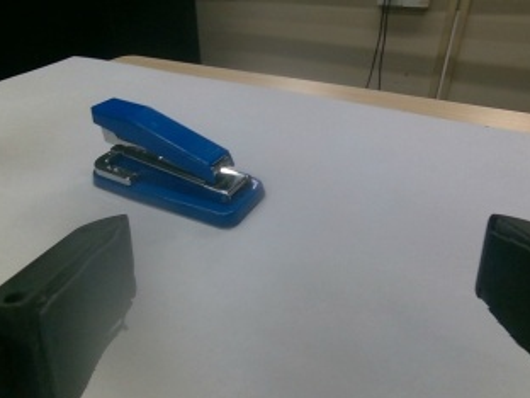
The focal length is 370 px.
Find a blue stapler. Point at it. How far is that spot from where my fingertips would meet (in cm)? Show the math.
Where the fingertips would meet: pixel (300, 231), depth ~ 11.2 cm
Blue stapler: pixel (165, 165), depth ~ 26.0 cm
Ahead = object depth - fingertip depth = 26.0 - 11.2 = 14.8 cm
Right of the fingertips ~ -8.3 cm
Down from the fingertips ~ -3.6 cm
Distance = sqrt(ahead**2 + right**2 + down**2) = sqrt(14.8**2 + (-8.3)**2 + (-3.6)**2) = 17.3 cm
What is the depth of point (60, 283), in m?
0.064
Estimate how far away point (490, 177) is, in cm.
27.0
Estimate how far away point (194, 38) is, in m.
1.315
